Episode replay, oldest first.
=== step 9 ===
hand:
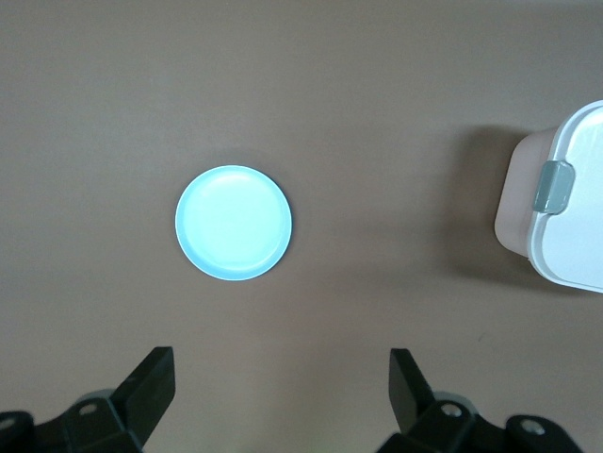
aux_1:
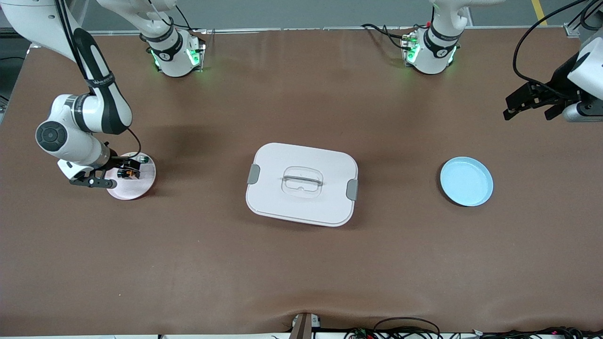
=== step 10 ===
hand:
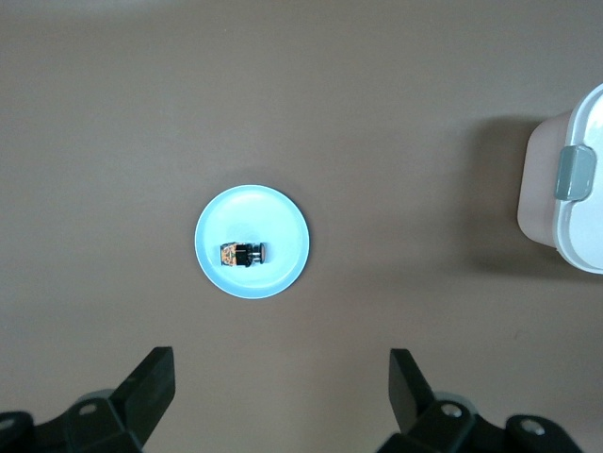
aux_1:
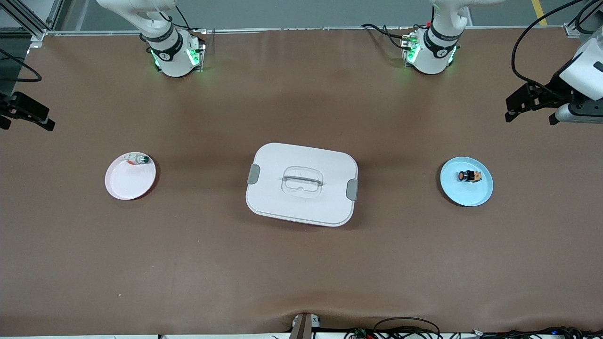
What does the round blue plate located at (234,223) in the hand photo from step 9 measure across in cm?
18.9 cm
